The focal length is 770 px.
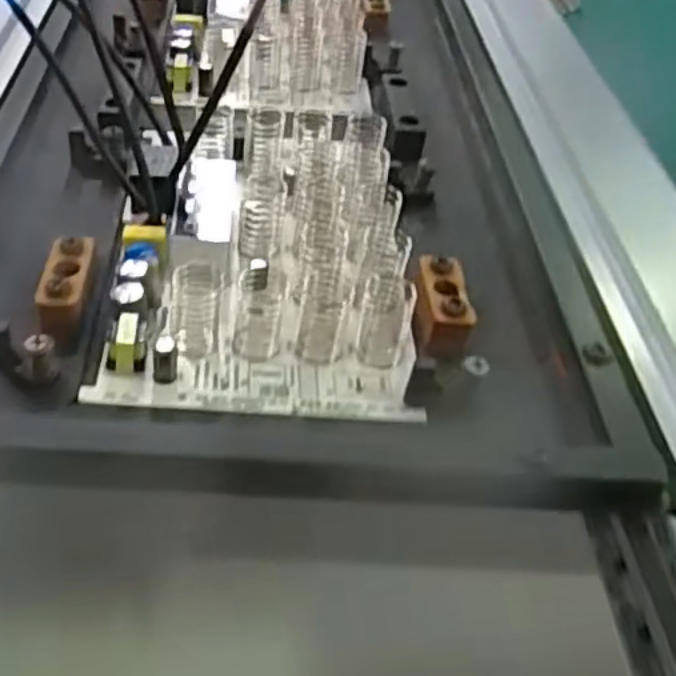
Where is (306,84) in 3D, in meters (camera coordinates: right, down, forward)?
(-0.015, -0.112, 0.335)

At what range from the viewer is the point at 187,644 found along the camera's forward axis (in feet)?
0.858

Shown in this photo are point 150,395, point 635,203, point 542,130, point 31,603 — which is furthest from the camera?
point 542,130

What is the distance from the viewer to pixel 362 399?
20.9cm

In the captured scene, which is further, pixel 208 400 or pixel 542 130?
pixel 542 130

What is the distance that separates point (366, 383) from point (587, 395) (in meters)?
0.058

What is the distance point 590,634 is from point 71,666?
0.573 ft

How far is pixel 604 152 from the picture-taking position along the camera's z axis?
0.312 meters

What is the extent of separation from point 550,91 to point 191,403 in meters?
0.231

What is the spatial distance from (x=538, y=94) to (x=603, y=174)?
6.0cm

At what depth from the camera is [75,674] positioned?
0.248 meters

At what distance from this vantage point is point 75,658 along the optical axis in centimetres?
25.0

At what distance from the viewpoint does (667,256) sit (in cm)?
26.7

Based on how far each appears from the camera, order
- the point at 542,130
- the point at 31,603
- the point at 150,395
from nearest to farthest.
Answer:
the point at 150,395 → the point at 31,603 → the point at 542,130

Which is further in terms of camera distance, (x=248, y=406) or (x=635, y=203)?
(x=635, y=203)

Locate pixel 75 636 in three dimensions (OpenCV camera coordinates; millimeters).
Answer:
(-88, 99, 252)

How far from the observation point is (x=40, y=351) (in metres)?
0.187

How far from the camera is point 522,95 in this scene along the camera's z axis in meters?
0.338

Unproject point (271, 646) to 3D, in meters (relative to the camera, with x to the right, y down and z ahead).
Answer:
(-0.024, 0.105, 0.267)

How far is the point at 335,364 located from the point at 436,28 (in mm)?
240

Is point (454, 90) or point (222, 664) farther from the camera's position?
point (454, 90)

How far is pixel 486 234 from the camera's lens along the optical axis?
26.8 cm

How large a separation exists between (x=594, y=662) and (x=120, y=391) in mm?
185
